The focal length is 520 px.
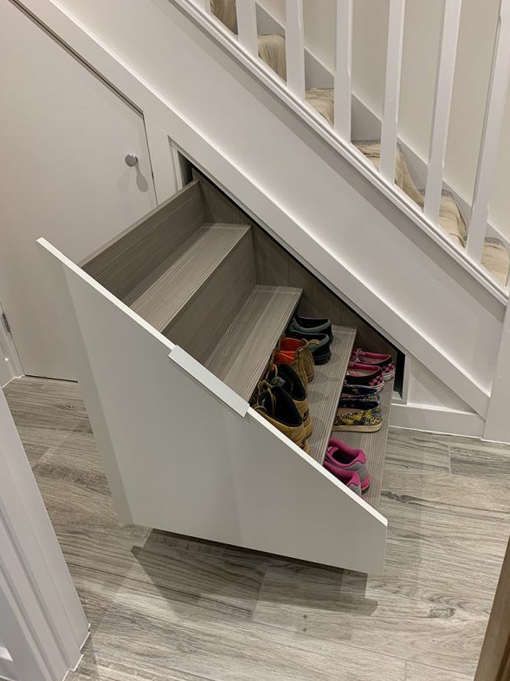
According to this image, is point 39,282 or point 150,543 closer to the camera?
point 150,543

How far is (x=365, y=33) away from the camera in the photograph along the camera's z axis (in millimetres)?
1993

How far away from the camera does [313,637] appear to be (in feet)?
4.19

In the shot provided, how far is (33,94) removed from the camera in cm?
171

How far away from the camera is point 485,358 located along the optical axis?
1708 mm

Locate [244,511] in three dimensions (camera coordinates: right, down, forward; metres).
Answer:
(-0.02, 0.41, 1.25)

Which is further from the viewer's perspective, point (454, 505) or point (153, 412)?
point (454, 505)

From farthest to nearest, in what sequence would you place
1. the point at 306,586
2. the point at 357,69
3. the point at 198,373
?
the point at 357,69 > the point at 306,586 > the point at 198,373

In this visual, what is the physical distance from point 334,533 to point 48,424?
1.31 meters

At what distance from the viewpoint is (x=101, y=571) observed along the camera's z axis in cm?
147

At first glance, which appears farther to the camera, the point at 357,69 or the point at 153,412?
the point at 357,69

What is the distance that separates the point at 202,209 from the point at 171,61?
0.48 m

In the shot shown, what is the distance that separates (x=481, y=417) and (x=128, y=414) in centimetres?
122

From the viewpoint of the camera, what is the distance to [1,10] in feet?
5.20

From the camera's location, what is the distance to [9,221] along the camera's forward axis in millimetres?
1994

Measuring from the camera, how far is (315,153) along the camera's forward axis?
1.54 m

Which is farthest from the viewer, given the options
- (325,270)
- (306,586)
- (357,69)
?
(357,69)

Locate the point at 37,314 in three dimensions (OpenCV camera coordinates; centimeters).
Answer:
(-90, -11, 217)

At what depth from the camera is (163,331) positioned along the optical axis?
4.20ft

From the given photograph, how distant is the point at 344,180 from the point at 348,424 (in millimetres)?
766

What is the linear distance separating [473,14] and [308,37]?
0.61m

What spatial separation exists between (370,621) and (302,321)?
1.00 metres

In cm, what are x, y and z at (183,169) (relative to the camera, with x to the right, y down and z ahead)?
(-24, -57, 173)
